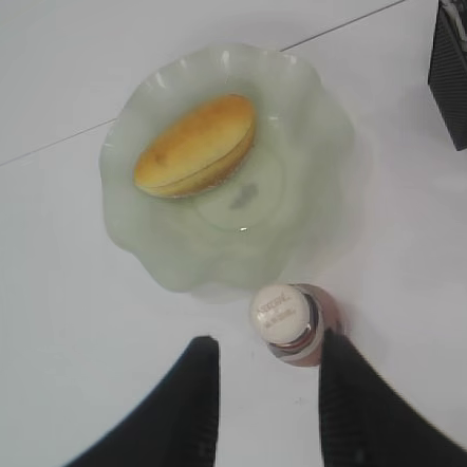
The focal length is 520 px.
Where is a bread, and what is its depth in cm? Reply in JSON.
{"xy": [197, 144], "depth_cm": 42.8}
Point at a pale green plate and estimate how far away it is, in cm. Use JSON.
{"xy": [154, 238], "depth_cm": 44.7}
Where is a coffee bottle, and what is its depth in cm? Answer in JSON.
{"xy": [287, 320], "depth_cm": 27.5}
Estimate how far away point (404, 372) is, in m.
0.410
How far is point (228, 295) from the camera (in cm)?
45.8
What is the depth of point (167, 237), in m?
0.458
